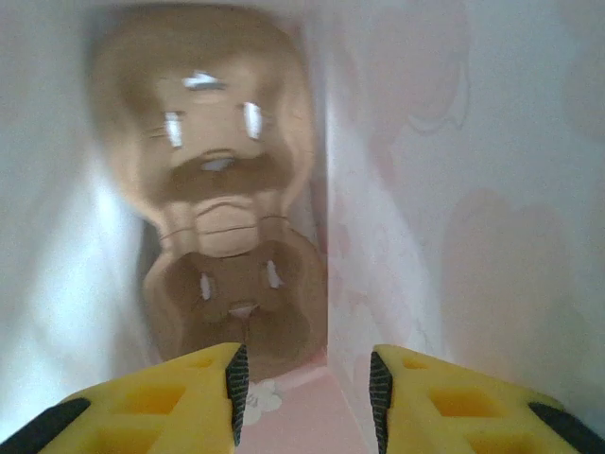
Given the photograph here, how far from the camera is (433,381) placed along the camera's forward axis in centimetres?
6.9

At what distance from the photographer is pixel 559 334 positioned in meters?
0.063

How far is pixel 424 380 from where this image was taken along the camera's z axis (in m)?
0.069

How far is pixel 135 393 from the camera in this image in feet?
0.220

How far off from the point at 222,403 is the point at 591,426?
63 mm

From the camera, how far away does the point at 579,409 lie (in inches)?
2.41

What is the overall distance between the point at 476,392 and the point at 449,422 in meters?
0.014

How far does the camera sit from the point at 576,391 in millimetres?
61

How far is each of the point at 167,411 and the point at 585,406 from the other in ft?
0.244

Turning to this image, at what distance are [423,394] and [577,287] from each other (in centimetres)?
3.1

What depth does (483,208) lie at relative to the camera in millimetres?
79

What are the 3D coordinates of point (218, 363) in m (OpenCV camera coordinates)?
(-0.017, 0.029, 0.077)

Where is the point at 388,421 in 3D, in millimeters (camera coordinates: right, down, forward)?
(18, 40, 76)

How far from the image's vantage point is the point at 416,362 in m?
0.078

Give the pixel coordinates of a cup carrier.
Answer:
(227, 246)
